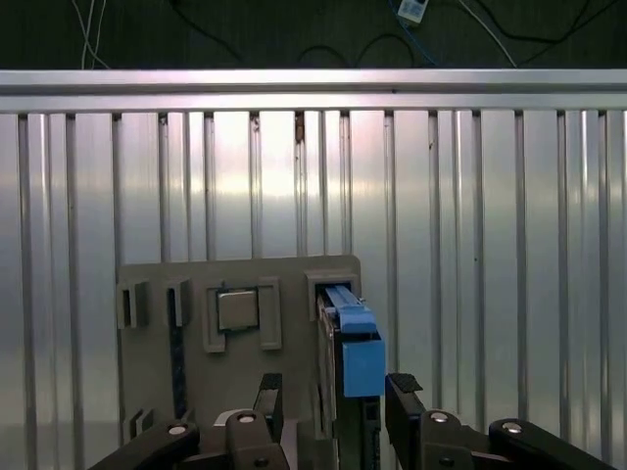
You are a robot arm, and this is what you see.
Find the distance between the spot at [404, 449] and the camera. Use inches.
4.8
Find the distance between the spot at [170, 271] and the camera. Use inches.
13.1
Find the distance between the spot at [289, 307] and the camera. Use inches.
13.2
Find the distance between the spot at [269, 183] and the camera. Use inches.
13.5
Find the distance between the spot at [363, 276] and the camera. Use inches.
13.6
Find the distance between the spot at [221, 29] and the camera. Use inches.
45.5
